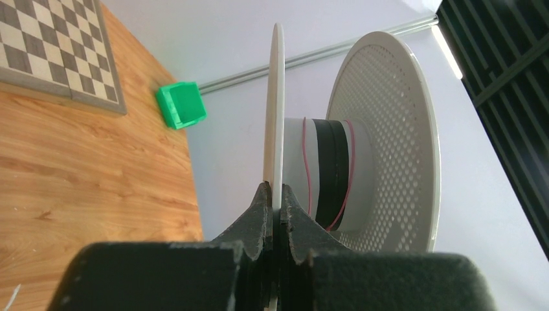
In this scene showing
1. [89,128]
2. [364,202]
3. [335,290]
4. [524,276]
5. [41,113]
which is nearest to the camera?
[335,290]

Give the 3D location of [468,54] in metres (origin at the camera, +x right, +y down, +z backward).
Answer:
(1.644, -0.906, -2.411)

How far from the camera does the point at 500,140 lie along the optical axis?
2.314 metres

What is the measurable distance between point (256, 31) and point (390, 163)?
0.814 m

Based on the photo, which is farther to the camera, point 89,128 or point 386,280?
point 89,128

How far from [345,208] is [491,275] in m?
0.875

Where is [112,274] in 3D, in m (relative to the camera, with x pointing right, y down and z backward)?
(-0.019, 0.013, -0.031)

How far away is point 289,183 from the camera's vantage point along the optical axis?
0.159 metres

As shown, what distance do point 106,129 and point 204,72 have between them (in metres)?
0.510

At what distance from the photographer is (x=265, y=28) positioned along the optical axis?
84.4cm

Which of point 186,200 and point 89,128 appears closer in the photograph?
point 89,128

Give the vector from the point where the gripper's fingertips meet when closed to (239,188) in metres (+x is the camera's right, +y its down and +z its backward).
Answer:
(-0.132, 0.086, -0.794)

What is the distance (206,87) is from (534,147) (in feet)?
7.734

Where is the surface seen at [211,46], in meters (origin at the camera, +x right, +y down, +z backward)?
(-0.210, -0.343, -0.857)

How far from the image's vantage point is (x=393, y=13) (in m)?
0.926

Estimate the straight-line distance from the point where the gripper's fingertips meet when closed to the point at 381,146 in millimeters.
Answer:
63

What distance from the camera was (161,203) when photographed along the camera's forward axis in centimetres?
65.1

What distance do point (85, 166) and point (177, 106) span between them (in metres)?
0.474

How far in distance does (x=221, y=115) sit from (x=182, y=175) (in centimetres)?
30.5

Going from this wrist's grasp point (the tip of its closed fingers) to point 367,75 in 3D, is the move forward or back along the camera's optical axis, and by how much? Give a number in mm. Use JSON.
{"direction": "forward", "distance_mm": 29}

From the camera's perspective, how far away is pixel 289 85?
101.4cm

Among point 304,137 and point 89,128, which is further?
point 89,128

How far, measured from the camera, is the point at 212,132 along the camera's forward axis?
1007 mm

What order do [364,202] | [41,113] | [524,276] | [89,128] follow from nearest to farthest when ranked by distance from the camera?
[364,202] < [41,113] < [89,128] < [524,276]

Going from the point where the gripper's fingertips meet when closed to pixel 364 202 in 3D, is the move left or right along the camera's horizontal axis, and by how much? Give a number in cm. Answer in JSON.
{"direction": "right", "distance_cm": 5.1}

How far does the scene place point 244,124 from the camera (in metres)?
0.999

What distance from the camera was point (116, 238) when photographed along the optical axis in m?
0.476
